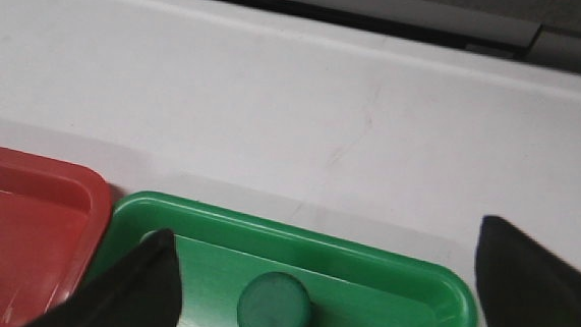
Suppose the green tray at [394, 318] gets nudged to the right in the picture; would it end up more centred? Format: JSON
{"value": "no"}
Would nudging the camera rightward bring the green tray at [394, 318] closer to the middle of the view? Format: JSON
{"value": "yes"}
